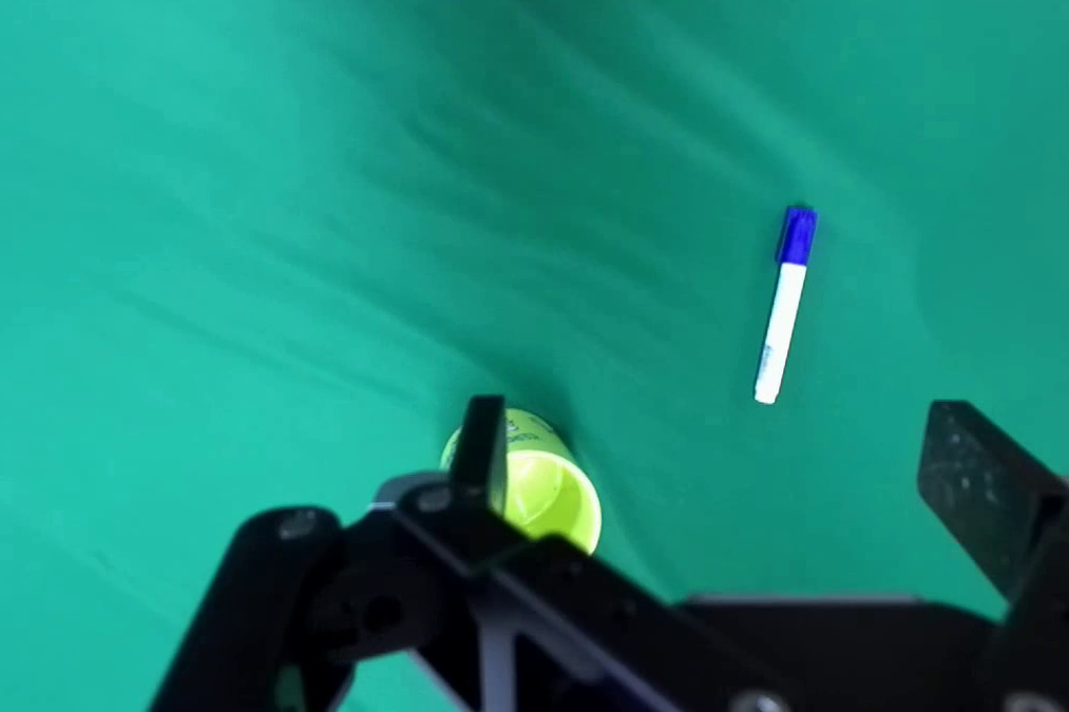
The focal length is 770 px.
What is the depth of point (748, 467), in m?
0.547
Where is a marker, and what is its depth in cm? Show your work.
Pixel: (786, 307)
Opposite edges: (765, 404), (802, 207)
Size in the image = sqrt((802 - 765)^2 + (404 - 207)^2) = 200 px
True size: about 13.5 cm
Depth = focal length * true size / size in the image = 770 * 13.5 / 200 = 52.0 cm
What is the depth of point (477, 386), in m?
0.495
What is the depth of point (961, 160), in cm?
54.3
